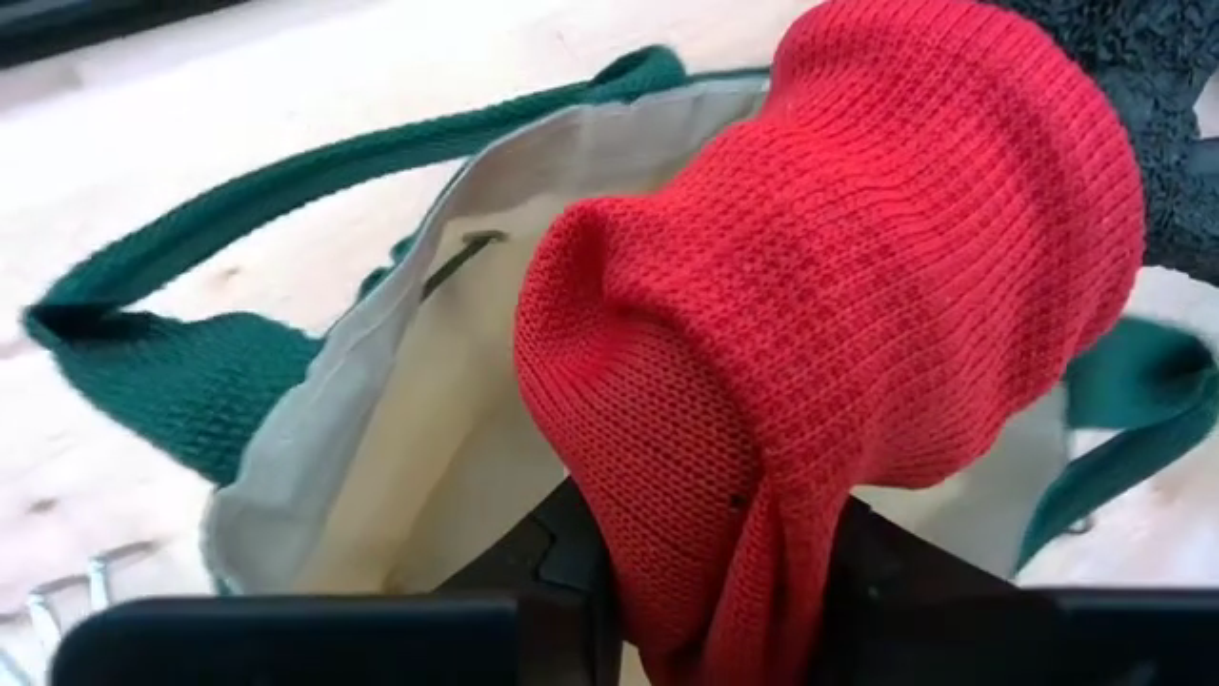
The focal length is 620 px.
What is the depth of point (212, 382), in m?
0.091
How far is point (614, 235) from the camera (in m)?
0.072
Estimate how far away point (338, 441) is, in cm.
9.7
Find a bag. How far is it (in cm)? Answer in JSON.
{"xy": [349, 391], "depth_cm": 9.7}
